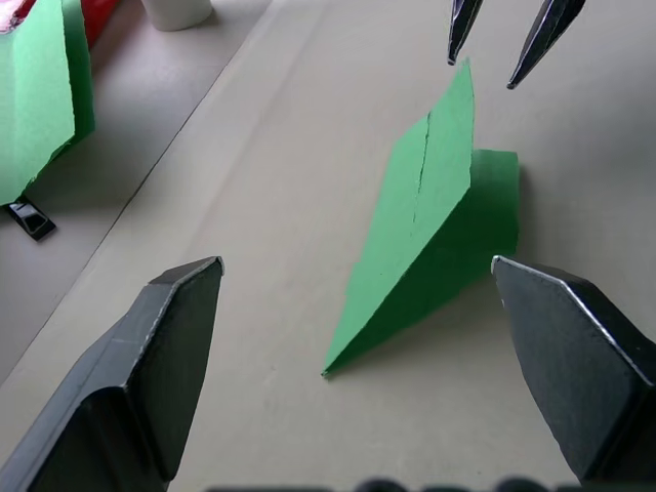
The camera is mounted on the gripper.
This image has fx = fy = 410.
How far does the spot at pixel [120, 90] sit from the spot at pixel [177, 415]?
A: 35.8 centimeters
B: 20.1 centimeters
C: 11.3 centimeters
A
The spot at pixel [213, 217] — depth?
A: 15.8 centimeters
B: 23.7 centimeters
B
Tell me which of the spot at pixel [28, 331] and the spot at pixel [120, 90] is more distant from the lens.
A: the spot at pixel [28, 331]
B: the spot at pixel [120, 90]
B
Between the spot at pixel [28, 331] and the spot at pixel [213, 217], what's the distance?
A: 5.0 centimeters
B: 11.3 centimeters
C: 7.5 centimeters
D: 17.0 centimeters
B
